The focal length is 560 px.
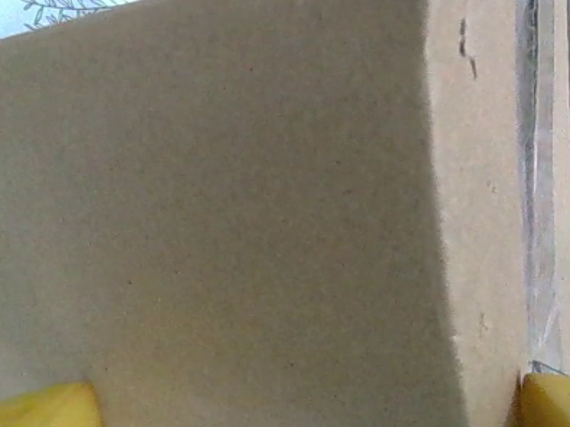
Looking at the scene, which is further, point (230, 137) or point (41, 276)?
point (41, 276)

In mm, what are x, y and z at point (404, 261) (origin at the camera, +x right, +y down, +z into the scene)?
(13, 5, 62)

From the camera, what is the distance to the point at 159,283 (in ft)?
0.26

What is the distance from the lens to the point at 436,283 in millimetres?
62

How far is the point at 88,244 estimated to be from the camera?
84 millimetres

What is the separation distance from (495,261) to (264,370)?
34mm

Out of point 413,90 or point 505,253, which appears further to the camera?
point 505,253

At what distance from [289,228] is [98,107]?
30mm

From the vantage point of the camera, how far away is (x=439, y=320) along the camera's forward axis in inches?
2.49

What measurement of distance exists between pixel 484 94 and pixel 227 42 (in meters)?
0.03

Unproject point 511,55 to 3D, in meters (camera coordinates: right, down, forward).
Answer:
(0.030, -0.021, 0.073)

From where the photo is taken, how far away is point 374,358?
0.227 feet

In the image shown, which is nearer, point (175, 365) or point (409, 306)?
point (409, 306)

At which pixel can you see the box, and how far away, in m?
[300,214], 0.066 m

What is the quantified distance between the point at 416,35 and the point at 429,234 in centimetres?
2.1

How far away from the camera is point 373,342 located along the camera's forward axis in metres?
0.07

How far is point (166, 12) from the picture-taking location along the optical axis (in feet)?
0.21

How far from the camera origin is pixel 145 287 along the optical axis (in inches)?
3.23
